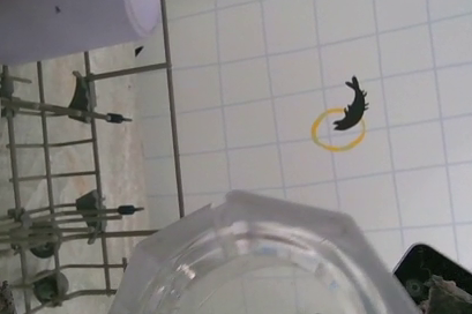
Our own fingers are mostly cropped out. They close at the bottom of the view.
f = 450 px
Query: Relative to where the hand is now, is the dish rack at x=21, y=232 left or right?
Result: left
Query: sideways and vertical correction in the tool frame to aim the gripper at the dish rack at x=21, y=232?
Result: left 17.9 cm, down 17.8 cm
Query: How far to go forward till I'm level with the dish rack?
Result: 26.0 cm
